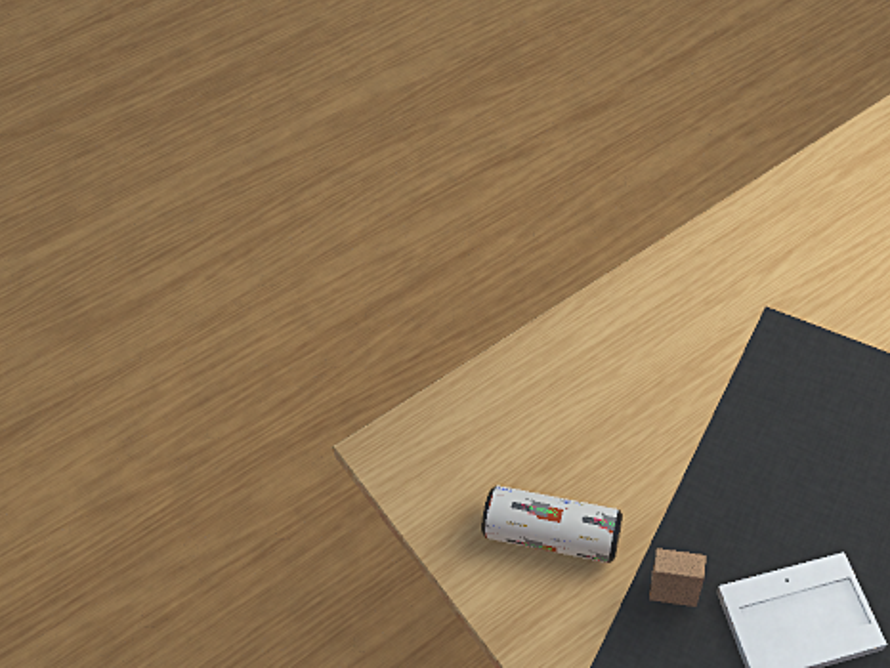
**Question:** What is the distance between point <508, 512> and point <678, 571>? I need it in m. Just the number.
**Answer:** 0.18

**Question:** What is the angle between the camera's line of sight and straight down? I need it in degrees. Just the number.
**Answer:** 36

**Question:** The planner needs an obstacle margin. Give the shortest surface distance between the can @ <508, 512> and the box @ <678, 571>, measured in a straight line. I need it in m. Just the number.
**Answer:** 0.04

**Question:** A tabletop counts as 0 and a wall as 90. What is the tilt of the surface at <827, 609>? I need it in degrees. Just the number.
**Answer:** 0

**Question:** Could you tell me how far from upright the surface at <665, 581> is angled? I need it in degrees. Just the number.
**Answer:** 2

